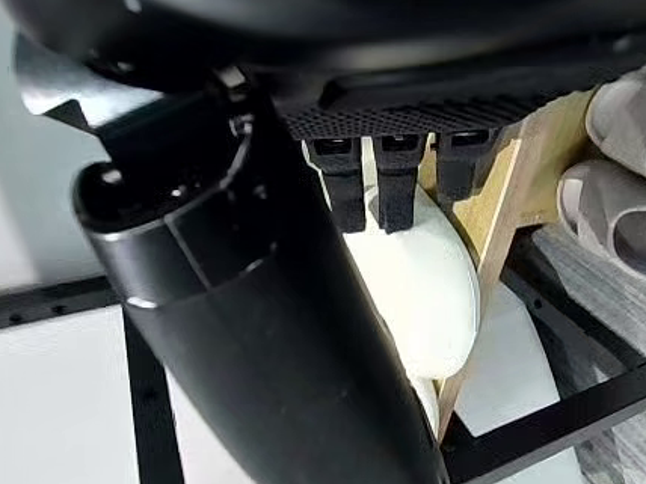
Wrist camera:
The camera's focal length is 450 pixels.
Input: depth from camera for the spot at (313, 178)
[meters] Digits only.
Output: 0.06
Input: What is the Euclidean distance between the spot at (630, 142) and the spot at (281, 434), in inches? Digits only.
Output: 17
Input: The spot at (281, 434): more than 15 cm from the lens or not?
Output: no
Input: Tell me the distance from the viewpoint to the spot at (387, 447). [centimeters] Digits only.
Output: 8
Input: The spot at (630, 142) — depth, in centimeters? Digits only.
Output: 39
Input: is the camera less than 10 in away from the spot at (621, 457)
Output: no
